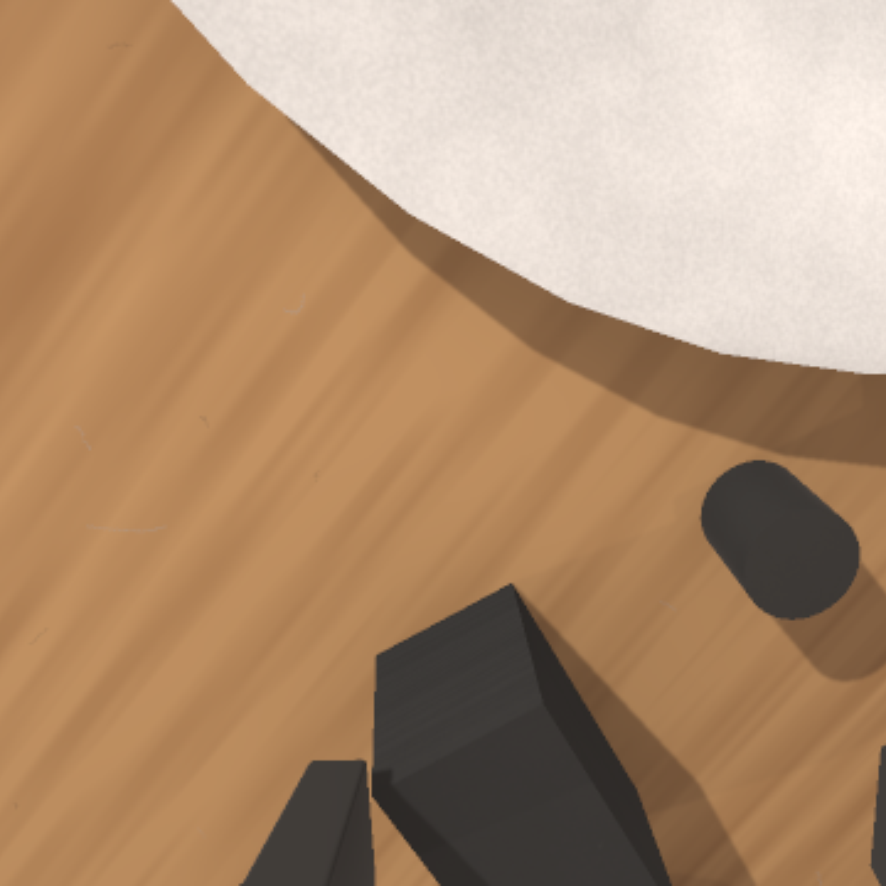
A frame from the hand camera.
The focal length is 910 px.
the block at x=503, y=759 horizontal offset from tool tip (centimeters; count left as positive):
1.6
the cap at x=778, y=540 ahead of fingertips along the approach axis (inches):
0.8
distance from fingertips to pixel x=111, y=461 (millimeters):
90
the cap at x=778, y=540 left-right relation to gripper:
right
